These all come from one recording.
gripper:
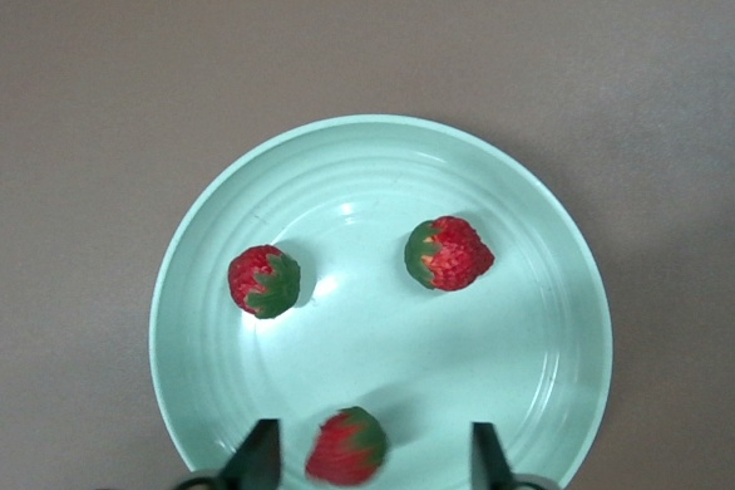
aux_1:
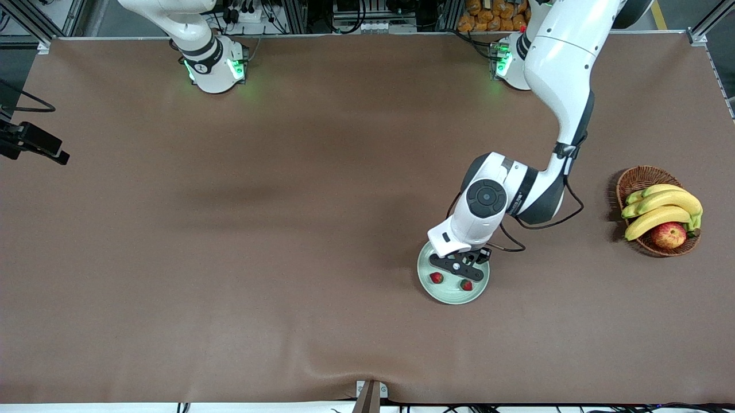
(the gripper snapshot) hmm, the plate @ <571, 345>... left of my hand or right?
Hmm, right.
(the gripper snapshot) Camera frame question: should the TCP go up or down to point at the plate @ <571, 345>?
Up in the wrist-cam view.
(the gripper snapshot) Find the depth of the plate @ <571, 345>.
Approximately 21 cm.
